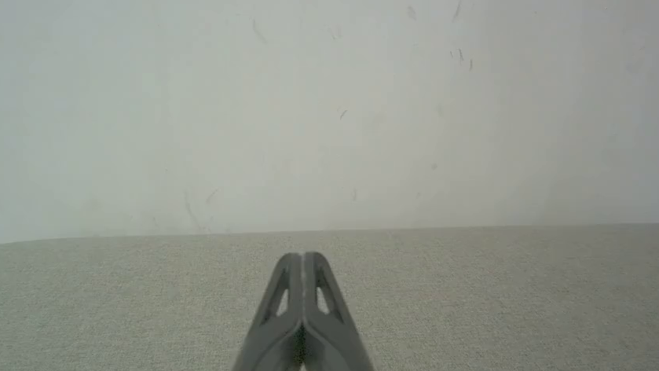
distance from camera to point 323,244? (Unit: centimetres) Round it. approximately 45 centimetres
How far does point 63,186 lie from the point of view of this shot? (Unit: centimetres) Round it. approximately 56 centimetres
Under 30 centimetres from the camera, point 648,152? no
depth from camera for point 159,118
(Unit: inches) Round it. approximately 21 inches
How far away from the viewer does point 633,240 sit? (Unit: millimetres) approximately 500 millimetres
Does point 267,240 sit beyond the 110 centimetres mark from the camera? no
